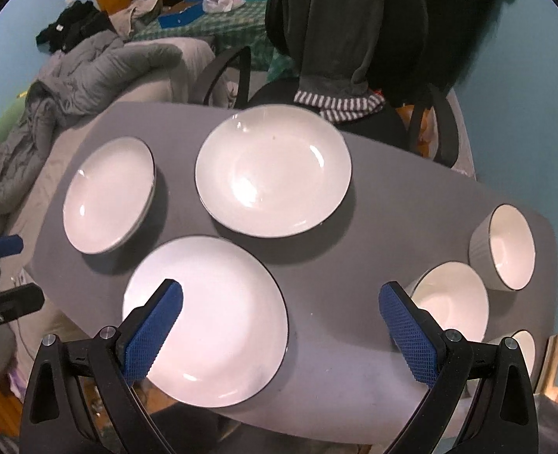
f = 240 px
What's the range from the camera to the spot at (321, 93)?
1: 59.2 cm
2: 100.8 cm

1

what is distance of the spot at (194, 28) to the camera
1: 243.6 cm
2: 377.0 cm
3: 101.7 cm
4: 157.4 cm

3

How much farther from the camera is the spot at (229, 156) than the spot at (248, 420)?
1: 4.6 cm
2: 7.9 cm

2

How much extra depth does the spot at (79, 239) have over the spot at (176, 311)?
1: 147.8 cm
2: 14.1 cm
3: 30.9 cm
4: 67.6 cm

2

What is the depth value of the spot at (168, 49)?
1: 29.8 cm
2: 64.9 cm
3: 43.9 cm

2

What's the 3D distance the spot at (176, 311) to the spot at (248, 420)?
1: 12.6 cm
2: 19.5 cm

2

